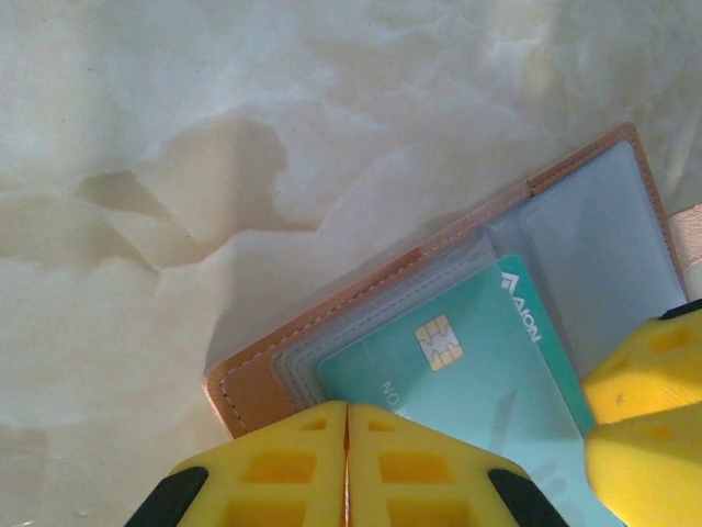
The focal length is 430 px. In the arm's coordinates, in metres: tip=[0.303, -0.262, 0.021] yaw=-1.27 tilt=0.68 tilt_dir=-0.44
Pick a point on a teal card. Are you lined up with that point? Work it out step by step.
Teal card: at (456, 365)
Going straight down, the gripper lands at: (333, 416)
Gap right in the image ≈ 0.029 m
Gap up in the image ≈ 0.011 m
Image right, in the arm's axes = (cos(yaw), sin(yaw)) = (cos(-1.27), sin(-1.27)) = (0.296, -0.955)
Image up, in the arm's axes = (-sin(yaw), cos(yaw)) = (0.955, 0.296)
Move = gap right · image right + gap up · image up = 0.029 · (0.296, -0.955) + 0.011 · (0.955, 0.296) = (0.019, -0.024) m
Goal = tip + move = (0.303, -0.262) + (0.019, -0.024) = (0.322, -0.286) m
Length of the move = √(0.019² + (-0.024)²) = 0.031 m
Lined up (within 0.02 m)? 0.031 ≥ 0.02, so no
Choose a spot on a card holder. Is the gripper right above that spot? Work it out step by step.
Card holder: at (584, 222)
Going straight down, the gripper lands at: (333, 416)
Gap right in the image ≈ 0.085 m
Gap up in the image ≈ 0.050 m
Image right, in the arm's axes = (cos(yaw), sin(yaw)) = (cos(-1.27), sin(-1.27)) = (0.296, -0.955)
Image up, in the arm's axes = (-sin(yaw), cos(yaw)) = (0.955, 0.296)
Move = gap right · image right + gap up · image up = 0.085 · (0.296, -0.955) + 0.050 · (0.955, 0.296) = (0.073, -0.066) m
Goal = tip + move = (0.303, -0.262) + (0.073, -0.066) = (0.376, -0.328) m
Length of the move = √(0.073² + (-0.066)²) = 0.098 m
Lined up (within 0.02 m)? 0.098 ≥ 0.02, so no
